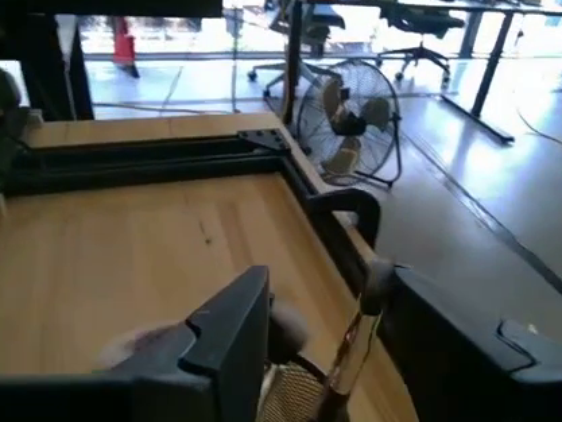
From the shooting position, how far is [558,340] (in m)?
1.47

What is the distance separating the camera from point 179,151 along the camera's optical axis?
549 mm

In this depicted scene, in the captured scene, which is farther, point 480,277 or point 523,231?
point 523,231

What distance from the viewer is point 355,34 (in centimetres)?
328.9

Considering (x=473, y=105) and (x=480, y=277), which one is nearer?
(x=480, y=277)

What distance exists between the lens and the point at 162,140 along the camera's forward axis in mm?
554

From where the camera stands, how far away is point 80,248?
41.3cm

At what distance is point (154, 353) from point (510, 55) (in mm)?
5147

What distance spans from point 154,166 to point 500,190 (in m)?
2.18

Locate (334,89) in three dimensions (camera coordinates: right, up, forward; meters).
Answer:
(0.239, 0.533, 1.922)

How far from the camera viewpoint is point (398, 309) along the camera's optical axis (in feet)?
0.32

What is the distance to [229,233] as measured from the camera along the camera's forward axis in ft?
1.47

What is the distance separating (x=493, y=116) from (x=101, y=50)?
9.436 ft

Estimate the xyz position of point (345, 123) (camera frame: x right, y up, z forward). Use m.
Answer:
(0.289, 0.389, 1.942)

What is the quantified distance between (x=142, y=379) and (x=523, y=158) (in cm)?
297.4

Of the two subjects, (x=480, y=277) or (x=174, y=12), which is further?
(x=480, y=277)

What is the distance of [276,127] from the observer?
636mm
